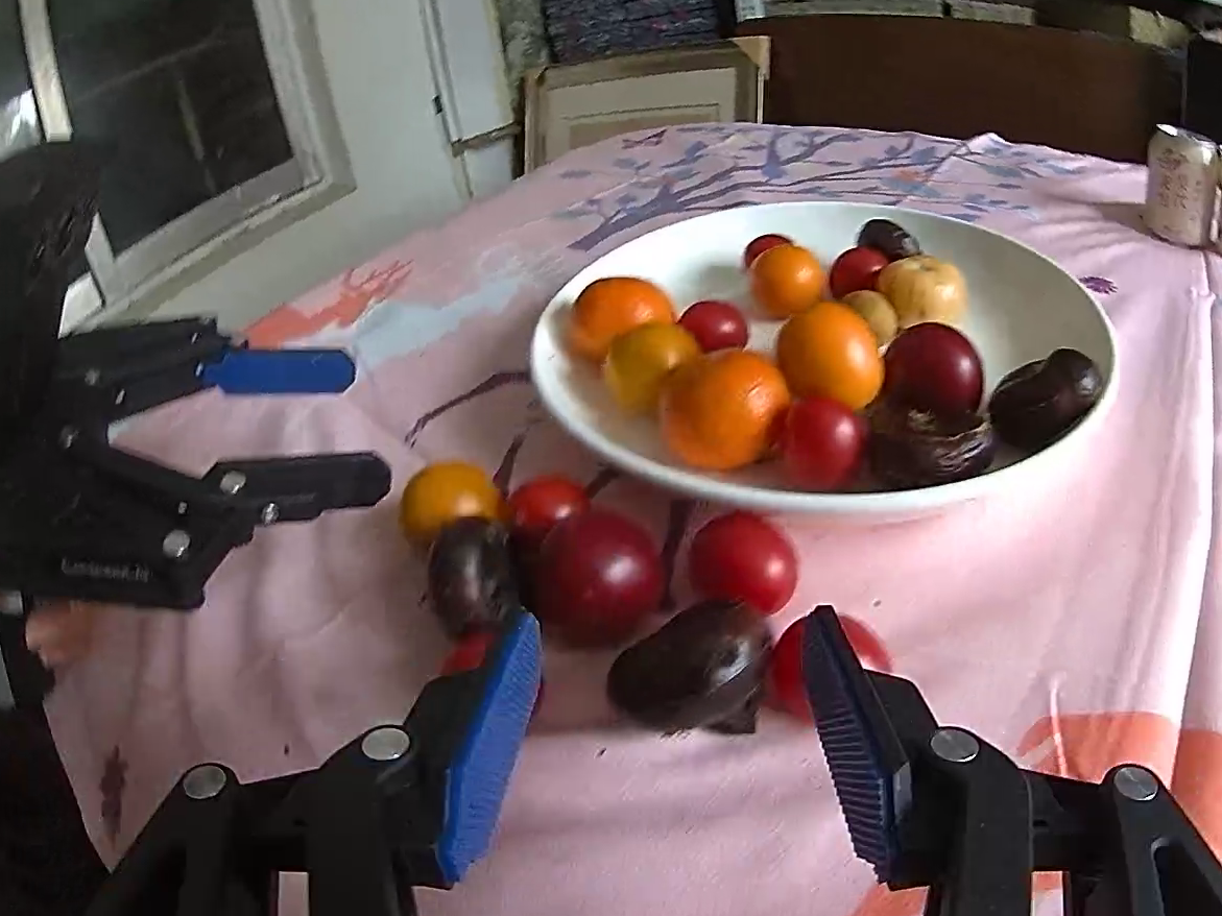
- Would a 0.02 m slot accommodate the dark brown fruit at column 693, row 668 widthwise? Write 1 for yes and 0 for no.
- 0
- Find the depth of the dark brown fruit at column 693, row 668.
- About 5.7 in.
